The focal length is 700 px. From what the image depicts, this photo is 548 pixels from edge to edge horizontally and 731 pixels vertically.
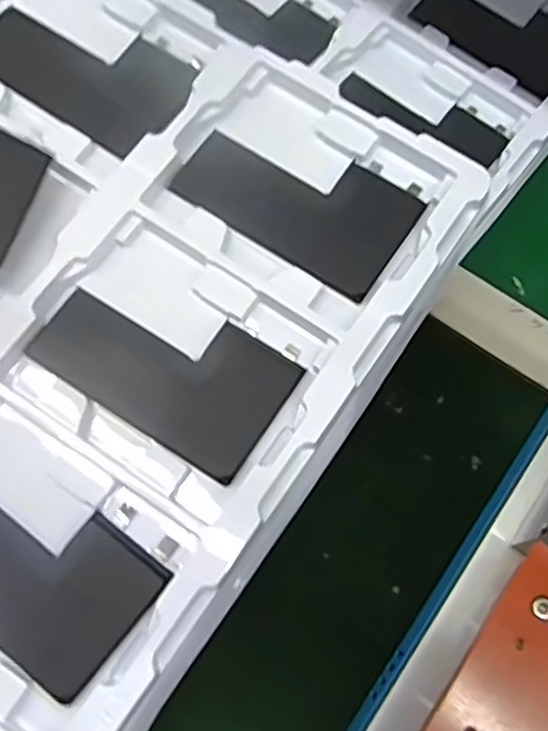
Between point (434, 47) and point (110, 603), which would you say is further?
point (434, 47)

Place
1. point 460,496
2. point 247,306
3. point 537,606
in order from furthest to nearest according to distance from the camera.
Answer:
point 460,496 → point 247,306 → point 537,606

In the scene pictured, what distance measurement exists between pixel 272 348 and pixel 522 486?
0.14 metres

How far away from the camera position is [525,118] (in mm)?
434

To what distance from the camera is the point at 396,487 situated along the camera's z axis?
0.40 metres

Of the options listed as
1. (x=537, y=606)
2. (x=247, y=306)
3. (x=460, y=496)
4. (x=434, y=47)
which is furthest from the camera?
(x=434, y=47)

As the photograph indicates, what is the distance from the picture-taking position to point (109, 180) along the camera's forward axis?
331mm

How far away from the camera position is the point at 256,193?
33.8 cm

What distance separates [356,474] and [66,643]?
0.19 metres

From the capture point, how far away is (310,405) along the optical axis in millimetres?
293

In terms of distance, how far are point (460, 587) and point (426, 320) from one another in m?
0.17

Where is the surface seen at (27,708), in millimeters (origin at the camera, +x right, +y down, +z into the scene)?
(-93, 130, 264)

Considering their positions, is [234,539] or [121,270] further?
[121,270]

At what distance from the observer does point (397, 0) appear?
467 millimetres

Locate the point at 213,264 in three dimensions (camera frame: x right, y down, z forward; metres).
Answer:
(-0.027, -0.046, 0.319)

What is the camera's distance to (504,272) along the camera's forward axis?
0.45m

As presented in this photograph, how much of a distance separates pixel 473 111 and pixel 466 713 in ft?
1.16

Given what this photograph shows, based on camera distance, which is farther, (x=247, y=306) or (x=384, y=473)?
(x=384, y=473)

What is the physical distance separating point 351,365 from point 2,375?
15.0cm

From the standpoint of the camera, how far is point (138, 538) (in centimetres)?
28.7

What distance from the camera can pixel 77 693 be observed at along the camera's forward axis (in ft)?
0.88

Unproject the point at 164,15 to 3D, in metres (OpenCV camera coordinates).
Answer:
(-0.055, -0.179, 0.370)

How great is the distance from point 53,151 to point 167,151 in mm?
51
